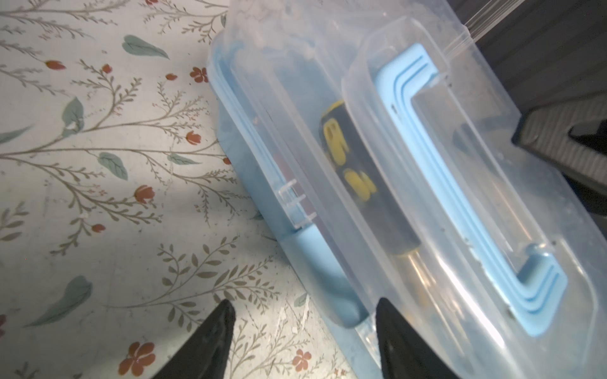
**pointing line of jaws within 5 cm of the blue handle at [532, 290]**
Nope

